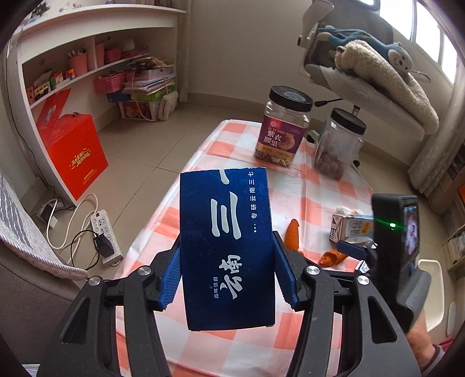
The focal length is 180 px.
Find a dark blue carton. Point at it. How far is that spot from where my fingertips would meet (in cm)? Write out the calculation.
Where the fingertips would meet: pixel (228, 238), depth ≈ 13.1 cm
Dark blue carton: pixel (227, 247), depth ≈ 10.0 cm
Forward = object depth − fingertip depth = 10.0 − 13.1 = -3.1 cm
Right of the fingertips ≈ -0.1 cm
Down from the fingertips ≈ -0.3 cm
Total distance = √(forward² + right² + down²) = √((-3.1)² + (-0.1)² + (-0.3)²) = 3.1 cm
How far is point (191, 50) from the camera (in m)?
0.912
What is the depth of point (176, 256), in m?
0.095
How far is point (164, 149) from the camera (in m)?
0.845
